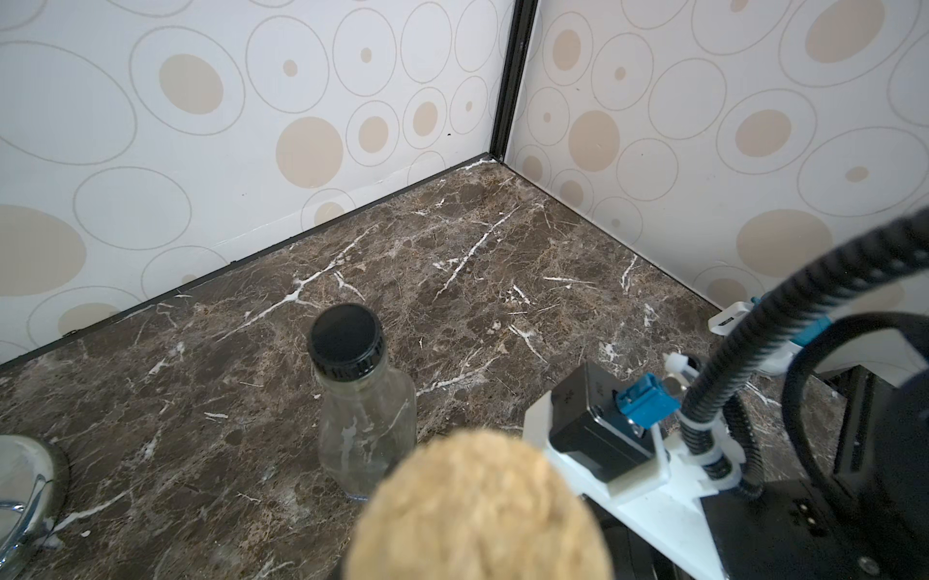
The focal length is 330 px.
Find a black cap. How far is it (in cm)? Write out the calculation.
Position in the image: (346, 347)
Endpoints: (336, 305), (354, 379)
Size in pixels = √((354 − 336)² + (379 − 305)²) = 76 px
Actual size ≈ 2.9 cm
Depth = focal length × actual size ÷ size in pixels = 330 × 2.9 ÷ 76 = 12.6 cm
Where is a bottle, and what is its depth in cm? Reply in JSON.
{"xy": [369, 403], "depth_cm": 14.9}
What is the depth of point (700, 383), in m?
0.11
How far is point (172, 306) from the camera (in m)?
0.43
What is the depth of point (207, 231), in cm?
46.3
